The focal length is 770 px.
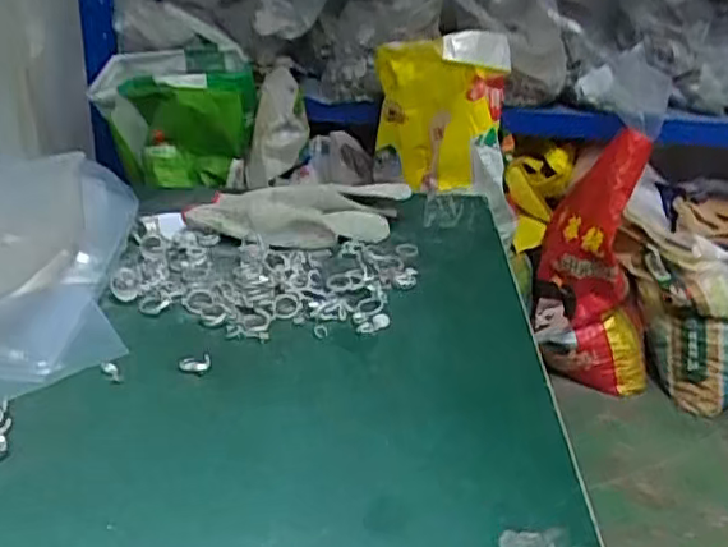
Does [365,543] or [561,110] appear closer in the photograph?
[365,543]

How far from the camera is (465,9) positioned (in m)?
1.709

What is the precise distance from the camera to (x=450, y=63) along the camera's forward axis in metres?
1.489

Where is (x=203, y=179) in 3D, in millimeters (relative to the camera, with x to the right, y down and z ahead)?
(-364, -213, 1753)

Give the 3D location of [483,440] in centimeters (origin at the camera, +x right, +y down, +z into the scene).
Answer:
(7.2, 10.1, 46.8)

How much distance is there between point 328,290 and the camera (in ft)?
2.024

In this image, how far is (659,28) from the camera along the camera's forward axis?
68.31 inches

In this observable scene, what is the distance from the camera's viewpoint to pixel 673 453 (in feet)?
5.391

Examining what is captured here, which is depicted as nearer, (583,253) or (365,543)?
(365,543)

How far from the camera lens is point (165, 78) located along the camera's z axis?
5.417 feet

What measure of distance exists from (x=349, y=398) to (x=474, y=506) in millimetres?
119

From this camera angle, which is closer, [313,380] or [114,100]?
[313,380]

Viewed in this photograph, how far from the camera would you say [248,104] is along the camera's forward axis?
5.620ft

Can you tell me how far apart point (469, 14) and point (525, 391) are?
1371mm

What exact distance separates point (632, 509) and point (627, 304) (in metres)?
0.458

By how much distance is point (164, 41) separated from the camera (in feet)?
5.919

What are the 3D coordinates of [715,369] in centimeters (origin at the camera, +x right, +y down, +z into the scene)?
(78.6, 21.5, 172.5)

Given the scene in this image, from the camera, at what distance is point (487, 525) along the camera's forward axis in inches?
15.98

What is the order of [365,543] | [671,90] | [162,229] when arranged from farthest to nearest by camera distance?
[671,90], [162,229], [365,543]

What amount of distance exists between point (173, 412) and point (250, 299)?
0.441ft

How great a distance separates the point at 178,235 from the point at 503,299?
29.5cm

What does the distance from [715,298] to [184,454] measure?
1.532m

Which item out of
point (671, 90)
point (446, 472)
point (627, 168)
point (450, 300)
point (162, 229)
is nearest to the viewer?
point (446, 472)
